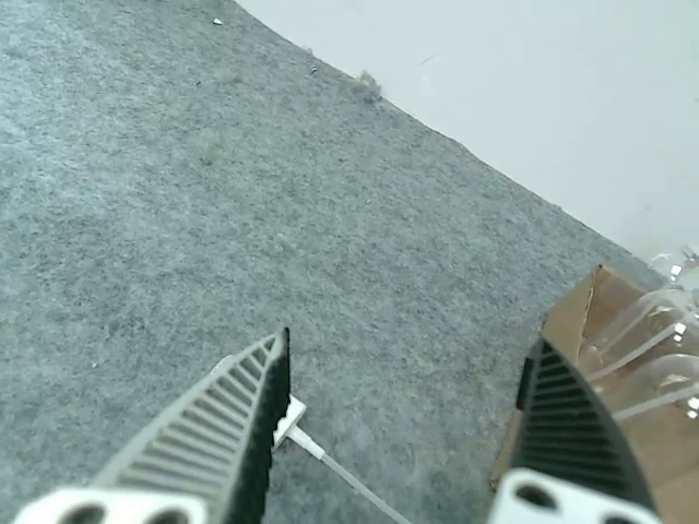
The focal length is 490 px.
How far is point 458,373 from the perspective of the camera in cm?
23.5

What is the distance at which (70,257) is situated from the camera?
0.21m

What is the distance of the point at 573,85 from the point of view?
1.312 ft

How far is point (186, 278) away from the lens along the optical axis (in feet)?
0.73

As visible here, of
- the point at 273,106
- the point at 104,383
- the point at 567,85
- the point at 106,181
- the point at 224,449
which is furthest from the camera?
the point at 567,85

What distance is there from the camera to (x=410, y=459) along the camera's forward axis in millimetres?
204

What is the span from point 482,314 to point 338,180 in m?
0.11

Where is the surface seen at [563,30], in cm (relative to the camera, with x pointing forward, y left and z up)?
(38.2, -16.7, 18.2)

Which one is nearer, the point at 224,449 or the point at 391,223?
the point at 224,449

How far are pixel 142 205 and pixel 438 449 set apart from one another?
17.7 centimetres

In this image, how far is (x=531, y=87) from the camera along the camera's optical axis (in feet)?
1.36

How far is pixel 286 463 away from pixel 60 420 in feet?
0.27

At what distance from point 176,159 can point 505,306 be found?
0.19 meters

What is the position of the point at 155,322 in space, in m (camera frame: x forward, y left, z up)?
(0.207, 0.080, -0.024)

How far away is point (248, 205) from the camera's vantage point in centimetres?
25.9

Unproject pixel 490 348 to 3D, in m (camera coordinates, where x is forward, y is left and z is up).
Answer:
(0.249, -0.073, -0.042)

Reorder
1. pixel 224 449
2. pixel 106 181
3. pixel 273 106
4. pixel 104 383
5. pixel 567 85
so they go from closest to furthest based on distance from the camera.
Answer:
1. pixel 224 449
2. pixel 104 383
3. pixel 106 181
4. pixel 273 106
5. pixel 567 85

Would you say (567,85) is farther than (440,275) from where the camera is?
Yes

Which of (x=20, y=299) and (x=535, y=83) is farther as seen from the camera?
(x=535, y=83)

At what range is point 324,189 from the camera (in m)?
0.28

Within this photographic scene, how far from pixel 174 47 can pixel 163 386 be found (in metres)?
0.23

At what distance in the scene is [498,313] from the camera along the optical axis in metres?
0.27
